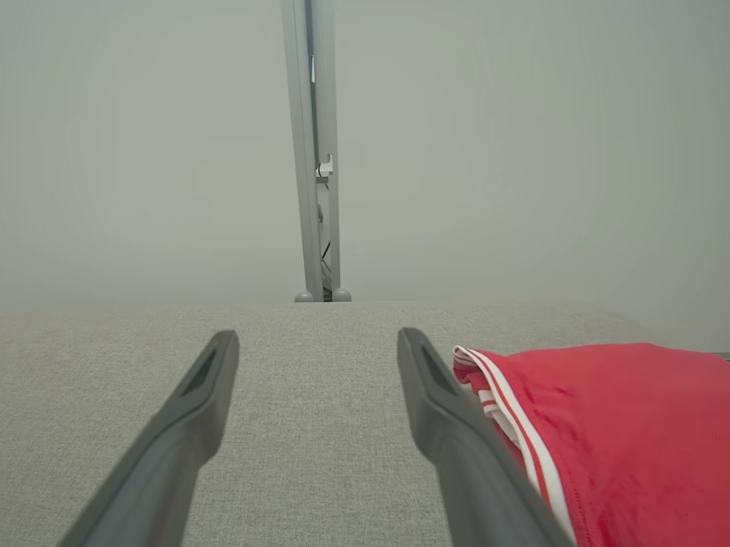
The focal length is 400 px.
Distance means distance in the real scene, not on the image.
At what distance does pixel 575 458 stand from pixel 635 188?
69.4 cm

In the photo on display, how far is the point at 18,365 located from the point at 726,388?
2.010ft

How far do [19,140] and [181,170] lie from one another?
0.984ft

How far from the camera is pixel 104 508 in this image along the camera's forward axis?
53mm

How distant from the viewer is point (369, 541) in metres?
0.217

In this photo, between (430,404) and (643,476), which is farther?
(643,476)

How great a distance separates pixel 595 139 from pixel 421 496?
2.295ft

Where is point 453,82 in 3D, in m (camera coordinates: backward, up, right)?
(-0.687, 0.311, 0.139)

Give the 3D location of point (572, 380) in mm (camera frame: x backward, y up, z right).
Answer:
(-282, -73, 140)

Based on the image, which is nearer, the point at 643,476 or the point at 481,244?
the point at 643,476

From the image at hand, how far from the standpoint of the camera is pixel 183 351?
380mm

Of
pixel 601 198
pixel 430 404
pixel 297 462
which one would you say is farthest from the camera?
pixel 601 198

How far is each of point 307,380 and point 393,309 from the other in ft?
0.566

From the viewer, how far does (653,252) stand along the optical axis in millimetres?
813

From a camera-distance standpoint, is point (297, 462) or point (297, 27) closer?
point (297, 462)

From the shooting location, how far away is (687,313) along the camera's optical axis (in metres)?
0.866

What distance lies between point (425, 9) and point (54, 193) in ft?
2.386

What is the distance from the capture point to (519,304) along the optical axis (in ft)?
1.632

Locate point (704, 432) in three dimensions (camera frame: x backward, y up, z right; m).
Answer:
(-0.242, -0.093, 0.197)

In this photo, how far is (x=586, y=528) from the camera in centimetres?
19.9

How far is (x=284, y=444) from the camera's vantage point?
0.274m

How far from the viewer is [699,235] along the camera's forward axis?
802 mm

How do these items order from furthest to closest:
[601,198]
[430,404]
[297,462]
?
[601,198] → [297,462] → [430,404]
